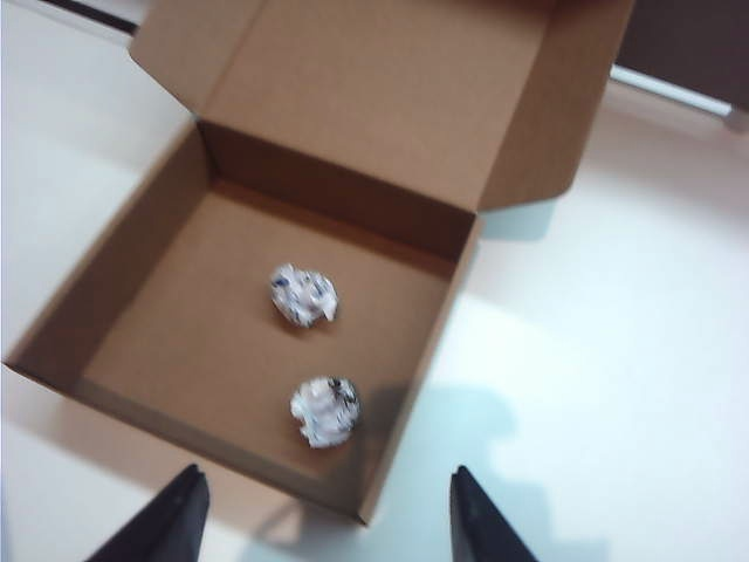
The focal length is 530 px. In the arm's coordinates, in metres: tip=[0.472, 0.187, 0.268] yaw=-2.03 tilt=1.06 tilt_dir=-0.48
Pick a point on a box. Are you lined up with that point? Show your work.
Box: at (141, 306)
Going straight down, the gripper lands at: (345, 548)
Gap right in the picture ≈ -0.143 m
Gap up in the picture ≈ 0.139 m
Picture right, in the arm's axes = (cos(yaw), sin(yaw)) = (cos(-2.03), sin(-2.03)) = (-0.443, -0.896)
Picture up, in the arm's axes = (-sin(yaw), cos(yaw)) = (0.896, -0.443)
Move = gap right * picture right + gap up * picture up = -0.143 * (-0.443, -0.896) + 0.139 * (0.896, -0.443) = (0.188, 0.067) m
New position = tip + move = (0.472, 0.187) + (0.188, 0.067) = (0.660, 0.254) m
Length of the move = sqrt(0.188^2 + 0.067^2) = 0.200 m
Lined up (within 0.02 m)? 0.200 >= 0.02, so no
